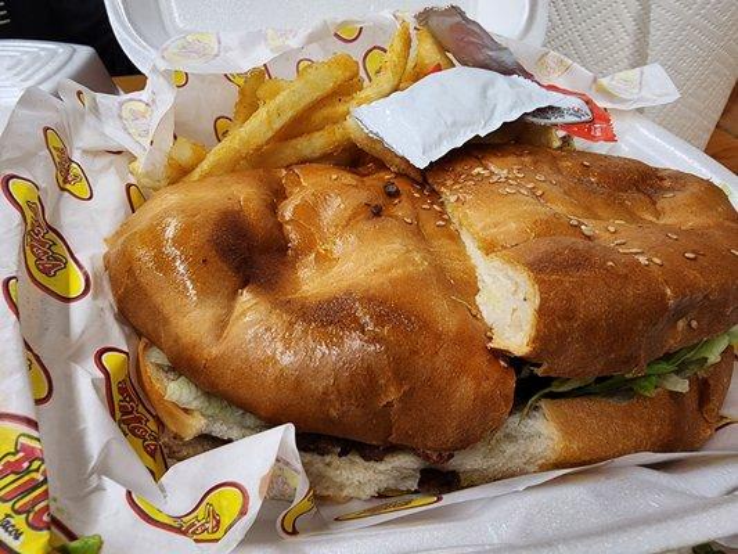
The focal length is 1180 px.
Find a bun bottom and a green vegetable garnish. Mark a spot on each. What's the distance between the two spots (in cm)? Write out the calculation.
Bun bottom: at (504, 445), depth ~ 32.7 cm
Green vegetable garnish: at (651, 376), depth ~ 33.9 cm
Gap across the image ~ 4.7 cm
Depth gap = 33.9 - 32.7 = 1.2 cm
Straight-line distance = sqrt(gap across the image**2 + depth gap**2) = sqrt(4.7**2 + 1.2**2) = 4.9 cm
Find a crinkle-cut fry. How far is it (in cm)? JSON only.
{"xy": [277, 114], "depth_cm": 35.8}
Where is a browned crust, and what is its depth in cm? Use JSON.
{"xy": [316, 304], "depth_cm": 30.9}
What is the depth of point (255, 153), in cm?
36.6
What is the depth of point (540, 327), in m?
0.308
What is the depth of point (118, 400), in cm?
31.6
